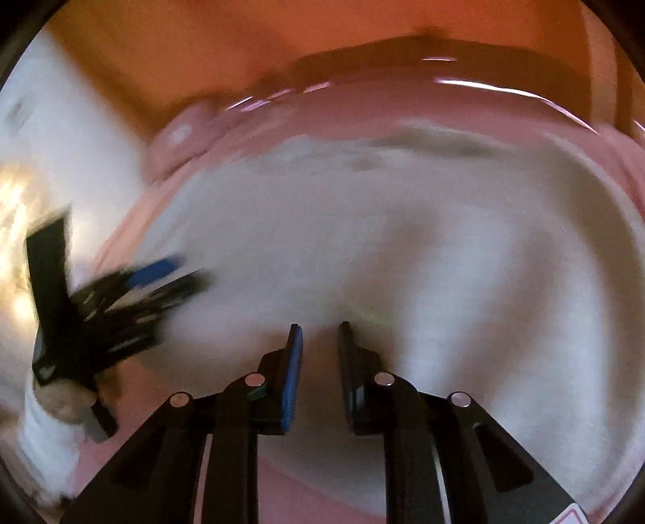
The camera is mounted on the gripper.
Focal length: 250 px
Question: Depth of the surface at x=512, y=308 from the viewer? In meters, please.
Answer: roughly 0.100 meters

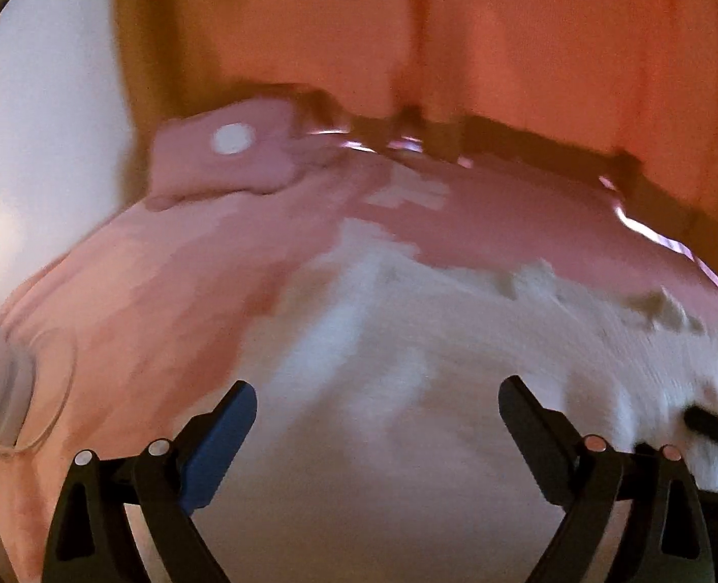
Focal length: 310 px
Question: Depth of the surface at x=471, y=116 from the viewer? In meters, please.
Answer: roughly 0.345 meters

